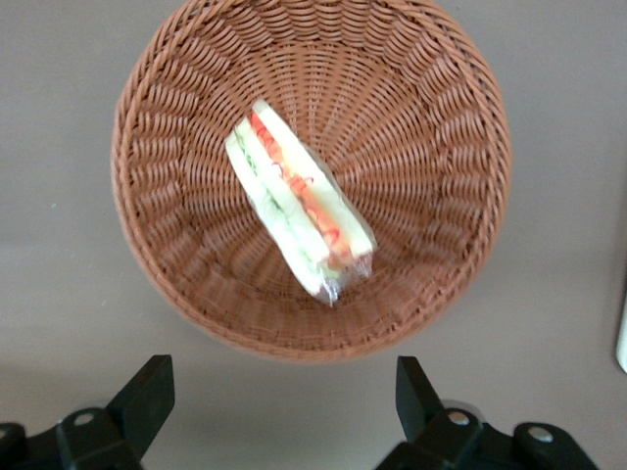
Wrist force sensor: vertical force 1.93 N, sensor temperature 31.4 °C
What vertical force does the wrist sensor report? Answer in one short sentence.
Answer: The wrist sensor reports a vertical force of 1.93 N.
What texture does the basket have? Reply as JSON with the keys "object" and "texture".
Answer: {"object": "basket", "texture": "woven"}
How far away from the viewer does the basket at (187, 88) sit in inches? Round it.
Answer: 11
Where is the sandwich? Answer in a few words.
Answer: Inside the basket
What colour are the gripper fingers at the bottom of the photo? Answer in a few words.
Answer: Black
